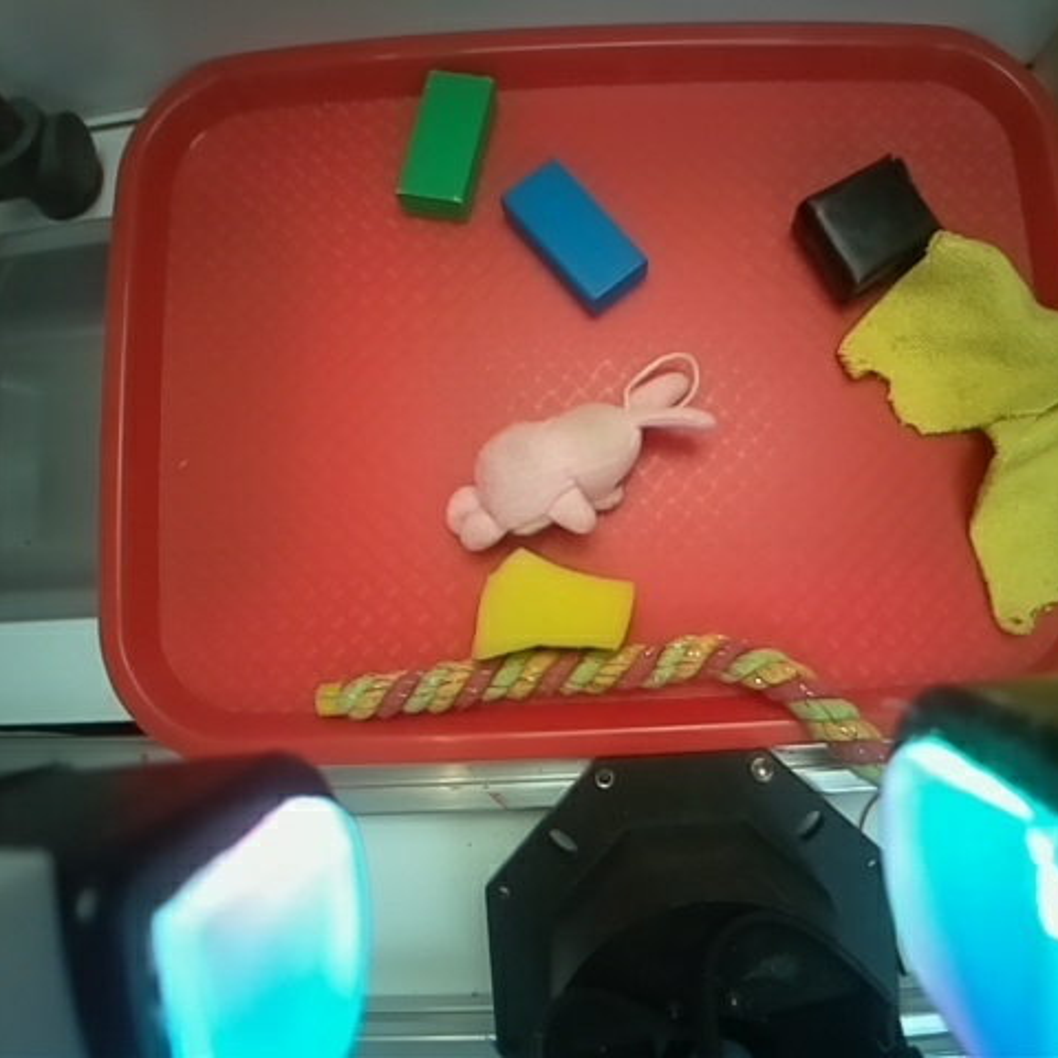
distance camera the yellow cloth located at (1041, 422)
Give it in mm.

Its depth is about 279 mm.

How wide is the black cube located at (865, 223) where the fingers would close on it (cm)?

Just about 5.0 cm.

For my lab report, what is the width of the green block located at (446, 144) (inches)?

1.2 in, roughly.

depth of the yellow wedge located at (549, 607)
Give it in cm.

That's 26.4 cm.

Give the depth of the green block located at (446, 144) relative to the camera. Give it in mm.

It's 289 mm away.

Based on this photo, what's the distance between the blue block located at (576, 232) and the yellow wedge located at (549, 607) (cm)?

Straight line: 14.9 cm.

